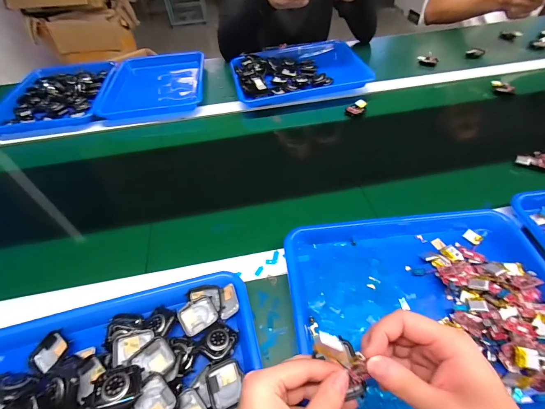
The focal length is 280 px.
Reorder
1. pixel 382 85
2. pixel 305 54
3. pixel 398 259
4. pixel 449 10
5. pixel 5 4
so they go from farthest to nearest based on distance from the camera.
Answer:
pixel 5 4 → pixel 449 10 → pixel 305 54 → pixel 382 85 → pixel 398 259

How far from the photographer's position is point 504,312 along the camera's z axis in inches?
12.91

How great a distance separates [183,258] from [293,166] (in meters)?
0.514

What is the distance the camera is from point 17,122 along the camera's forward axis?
653 mm

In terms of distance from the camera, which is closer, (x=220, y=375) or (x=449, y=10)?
(x=220, y=375)

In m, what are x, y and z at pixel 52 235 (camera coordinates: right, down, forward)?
(-0.594, 0.085, 0.762)

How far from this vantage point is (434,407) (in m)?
0.195

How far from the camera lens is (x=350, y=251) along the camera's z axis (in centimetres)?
41.1

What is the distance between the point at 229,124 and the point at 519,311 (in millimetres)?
645

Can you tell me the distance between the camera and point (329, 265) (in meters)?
0.400

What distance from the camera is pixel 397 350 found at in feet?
0.825

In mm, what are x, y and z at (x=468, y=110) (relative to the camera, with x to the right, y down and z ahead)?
(859, -409, 1236)

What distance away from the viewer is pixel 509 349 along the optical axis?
30.7 cm

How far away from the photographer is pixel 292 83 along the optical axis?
0.687 meters

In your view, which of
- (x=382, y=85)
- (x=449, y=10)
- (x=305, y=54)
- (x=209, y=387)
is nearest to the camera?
(x=209, y=387)

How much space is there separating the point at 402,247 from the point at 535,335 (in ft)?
0.534

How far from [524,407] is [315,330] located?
0.224 metres

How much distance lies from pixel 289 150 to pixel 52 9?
1464 millimetres

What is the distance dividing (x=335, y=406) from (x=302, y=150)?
0.897 m

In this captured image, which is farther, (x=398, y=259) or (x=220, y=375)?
(x=398, y=259)

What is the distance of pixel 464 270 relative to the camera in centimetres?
37.4

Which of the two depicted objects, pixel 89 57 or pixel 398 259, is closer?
pixel 398 259

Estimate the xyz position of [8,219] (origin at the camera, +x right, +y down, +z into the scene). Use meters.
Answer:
(-0.592, 0.034, 0.634)
